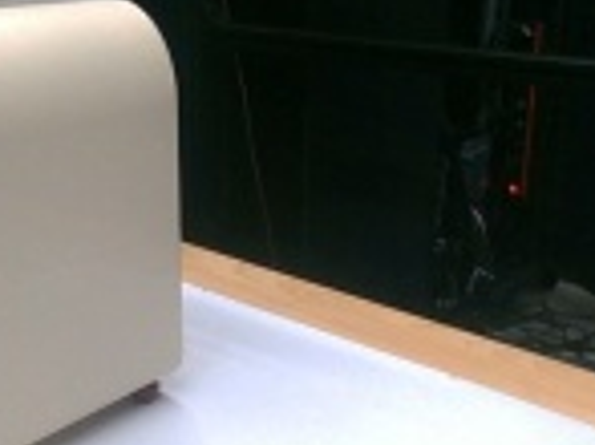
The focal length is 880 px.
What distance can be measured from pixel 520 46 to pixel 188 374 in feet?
6.266

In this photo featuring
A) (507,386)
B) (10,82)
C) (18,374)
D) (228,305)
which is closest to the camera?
(10,82)

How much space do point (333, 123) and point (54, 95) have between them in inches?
57.58

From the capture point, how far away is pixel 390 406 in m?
0.486

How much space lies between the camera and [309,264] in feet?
6.255

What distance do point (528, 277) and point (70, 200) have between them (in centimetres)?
211.7

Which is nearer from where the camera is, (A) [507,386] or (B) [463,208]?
(A) [507,386]

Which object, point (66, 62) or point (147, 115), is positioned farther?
point (147, 115)

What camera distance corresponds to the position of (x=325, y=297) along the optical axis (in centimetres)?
68.0

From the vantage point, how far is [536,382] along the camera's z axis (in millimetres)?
548

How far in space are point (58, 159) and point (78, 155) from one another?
0.039 feet

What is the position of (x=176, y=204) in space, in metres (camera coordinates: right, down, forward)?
(-0.063, -0.009, 0.448)

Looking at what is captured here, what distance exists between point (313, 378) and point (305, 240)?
132.8 centimetres

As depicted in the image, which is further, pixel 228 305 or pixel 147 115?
pixel 228 305

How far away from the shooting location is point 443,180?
2.044m

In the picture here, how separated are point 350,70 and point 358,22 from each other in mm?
105

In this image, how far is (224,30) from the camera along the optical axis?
1564 mm

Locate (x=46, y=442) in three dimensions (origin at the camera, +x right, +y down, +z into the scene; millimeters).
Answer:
(-129, 113, 438)

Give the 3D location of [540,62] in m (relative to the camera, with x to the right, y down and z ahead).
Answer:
(0.322, -0.214, 1.219)

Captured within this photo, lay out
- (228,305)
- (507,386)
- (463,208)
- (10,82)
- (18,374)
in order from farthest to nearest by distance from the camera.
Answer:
(463,208) > (228,305) > (507,386) > (18,374) > (10,82)

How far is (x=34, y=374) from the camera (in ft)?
1.300

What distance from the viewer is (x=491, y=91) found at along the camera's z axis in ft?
7.482

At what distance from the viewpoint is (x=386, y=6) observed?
1695mm
